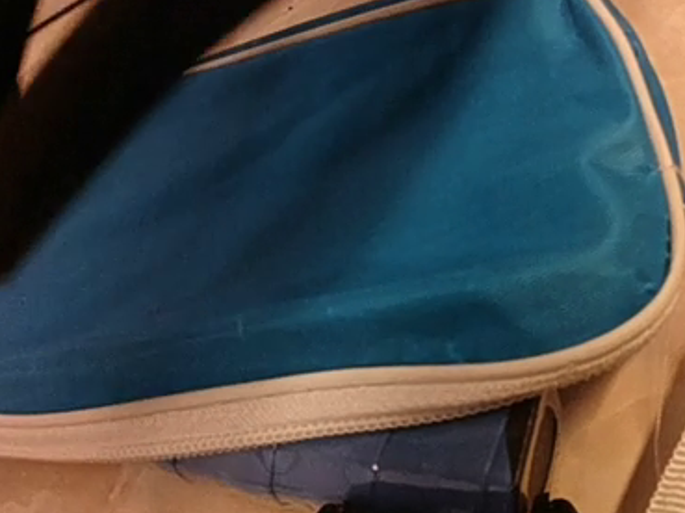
Input: Is pixel [162, 157] farther from the camera than the blue racket handle at pixel [398, 473], or is it the other way around?
A: the blue racket handle at pixel [398, 473] B: pixel [162, 157]
Output: B
Input: Compute the depth of pixel [82, 140] in camera coordinates.
A: 0.057m B: 0.031m
Output: A
Input: camera to pixel [338, 251] distance pls
A: 0.068m B: 0.121m
Output: B
Input: pixel [218, 129] further than 0.069m from cam
A: No B: Yes
Output: B
Input: Please report the distance between the lens and pixel [331, 134].
A: 0.501m B: 0.142m C: 0.216m D: 0.329m
Output: B
